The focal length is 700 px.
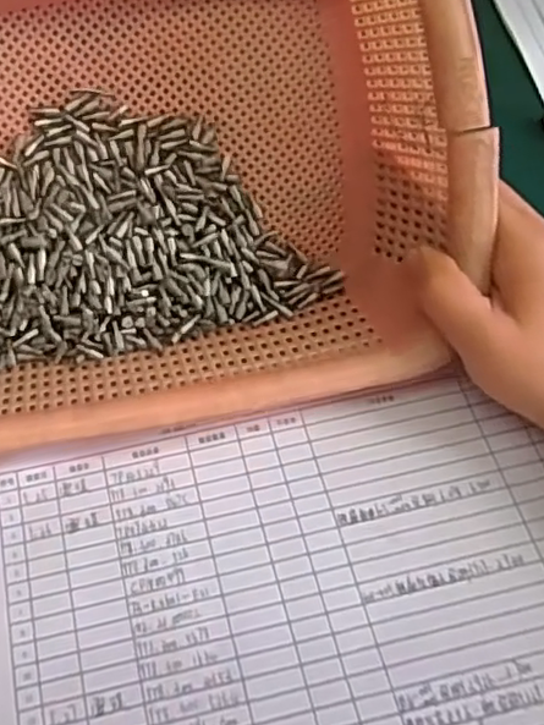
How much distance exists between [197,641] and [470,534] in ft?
0.40

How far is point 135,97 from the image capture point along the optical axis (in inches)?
12.67

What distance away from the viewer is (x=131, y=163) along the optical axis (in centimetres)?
32.9

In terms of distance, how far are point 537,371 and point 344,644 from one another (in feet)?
0.44

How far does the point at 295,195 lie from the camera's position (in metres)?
0.36

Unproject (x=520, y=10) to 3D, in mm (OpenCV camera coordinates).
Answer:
(166, -236, 465)

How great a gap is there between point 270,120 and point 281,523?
7.27 inches

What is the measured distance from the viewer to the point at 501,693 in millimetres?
335

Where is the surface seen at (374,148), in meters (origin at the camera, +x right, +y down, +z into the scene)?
(0.050, -0.107, 0.348)

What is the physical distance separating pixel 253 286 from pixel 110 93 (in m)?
0.12

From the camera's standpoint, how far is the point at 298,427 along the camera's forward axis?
1.163 feet

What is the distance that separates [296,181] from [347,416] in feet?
0.37

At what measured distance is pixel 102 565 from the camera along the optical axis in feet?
1.06

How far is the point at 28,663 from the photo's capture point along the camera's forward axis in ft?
1.01

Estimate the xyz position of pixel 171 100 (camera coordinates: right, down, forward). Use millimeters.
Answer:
(-48, -128, 325)

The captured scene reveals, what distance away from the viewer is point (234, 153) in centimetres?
33.8

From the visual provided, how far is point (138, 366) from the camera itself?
0.33m

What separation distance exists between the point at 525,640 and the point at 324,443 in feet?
0.33
